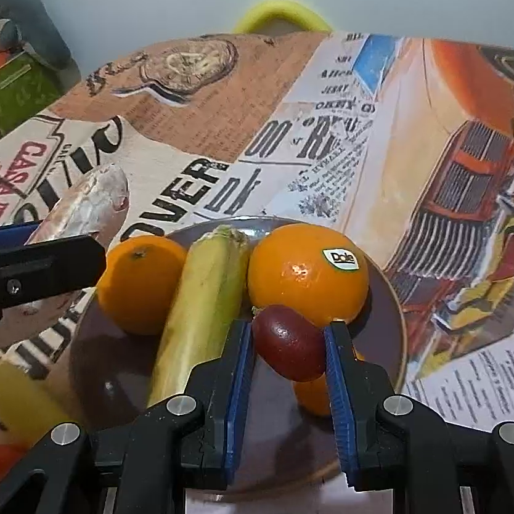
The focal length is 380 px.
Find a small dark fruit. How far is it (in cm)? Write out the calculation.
Position in the image: (289, 343)
Edges: (272, 368), (307, 319)
Span in pixels = √((307 - 272)² + (368 - 319)²) = 60 px
True span ≈ 1.9 cm
Depth = focal length · true span / span in pixels = 380 · 1.9 / 60 = 12.0 cm
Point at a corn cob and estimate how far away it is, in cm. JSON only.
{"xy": [204, 310], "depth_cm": 17.6}
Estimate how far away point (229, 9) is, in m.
1.088
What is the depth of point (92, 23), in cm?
116.3
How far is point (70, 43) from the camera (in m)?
1.230
